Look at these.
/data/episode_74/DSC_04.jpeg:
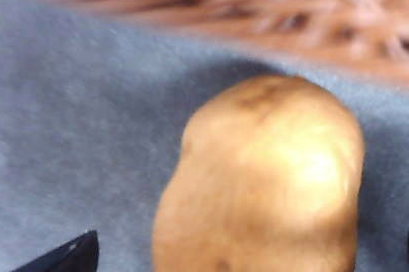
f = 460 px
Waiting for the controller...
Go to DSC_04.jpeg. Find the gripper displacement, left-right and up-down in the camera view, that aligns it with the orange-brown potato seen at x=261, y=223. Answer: right 2 millimeters, then up 14 millimeters
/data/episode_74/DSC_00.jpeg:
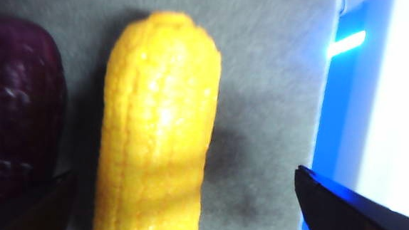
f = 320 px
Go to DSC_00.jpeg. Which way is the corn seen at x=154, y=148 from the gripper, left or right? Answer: left
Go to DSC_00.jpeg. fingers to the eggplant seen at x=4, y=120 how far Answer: approximately 72 millimeters
